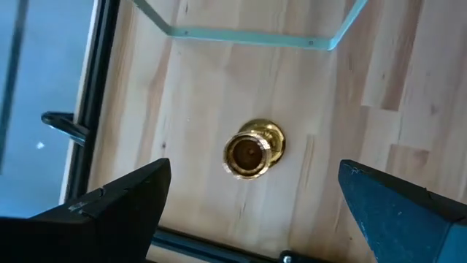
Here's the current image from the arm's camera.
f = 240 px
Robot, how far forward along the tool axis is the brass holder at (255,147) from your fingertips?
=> 5.9 cm
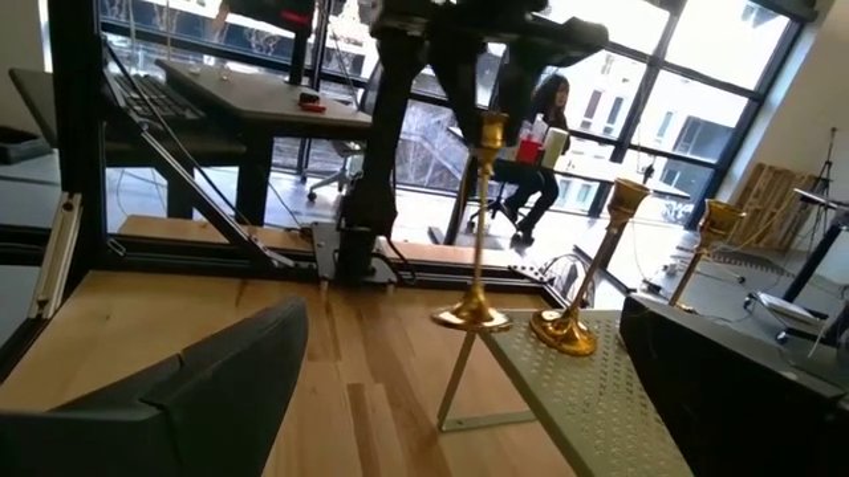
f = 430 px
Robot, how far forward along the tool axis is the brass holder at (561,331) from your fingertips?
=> 25.6 cm
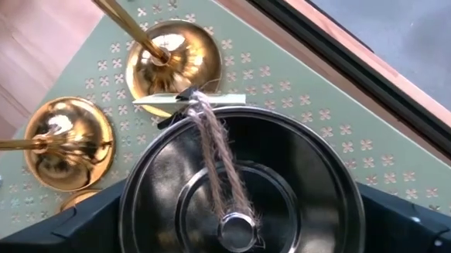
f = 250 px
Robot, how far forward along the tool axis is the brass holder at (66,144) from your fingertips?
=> 5.7 cm
